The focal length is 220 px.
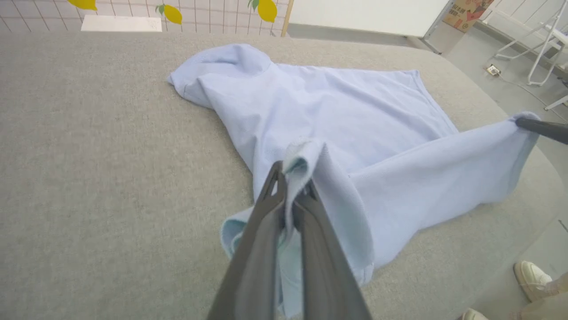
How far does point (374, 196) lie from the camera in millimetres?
207

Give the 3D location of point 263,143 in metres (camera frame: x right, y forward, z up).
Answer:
(-0.021, 0.222, 0.008)

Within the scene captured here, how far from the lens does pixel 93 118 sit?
0.694 feet

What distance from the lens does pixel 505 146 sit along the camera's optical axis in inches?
10.54

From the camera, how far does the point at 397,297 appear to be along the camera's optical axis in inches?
8.24

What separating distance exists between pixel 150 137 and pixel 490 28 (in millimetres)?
3839

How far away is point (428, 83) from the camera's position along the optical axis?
1.496ft

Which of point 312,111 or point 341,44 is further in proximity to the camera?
point 341,44

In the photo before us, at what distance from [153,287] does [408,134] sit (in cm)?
35.2

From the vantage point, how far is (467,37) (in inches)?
89.90

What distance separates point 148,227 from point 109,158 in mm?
77

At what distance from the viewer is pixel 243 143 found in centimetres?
22.1

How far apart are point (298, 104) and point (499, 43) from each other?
3617 mm

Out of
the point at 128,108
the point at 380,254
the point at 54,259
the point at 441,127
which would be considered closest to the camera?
the point at 54,259

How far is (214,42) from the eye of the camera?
0.34m

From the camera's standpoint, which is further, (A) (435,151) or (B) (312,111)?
(B) (312,111)

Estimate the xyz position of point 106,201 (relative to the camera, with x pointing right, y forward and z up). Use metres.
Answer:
(-0.148, 0.175, -0.042)

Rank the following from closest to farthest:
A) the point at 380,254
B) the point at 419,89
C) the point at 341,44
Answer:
the point at 380,254, the point at 419,89, the point at 341,44

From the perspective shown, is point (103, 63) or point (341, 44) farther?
point (341, 44)

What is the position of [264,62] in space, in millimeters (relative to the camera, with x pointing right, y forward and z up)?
(-26, 291, 120)

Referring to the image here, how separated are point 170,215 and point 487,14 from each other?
3945mm

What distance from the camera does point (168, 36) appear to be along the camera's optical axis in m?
0.33

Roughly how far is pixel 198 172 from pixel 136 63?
0.585 ft
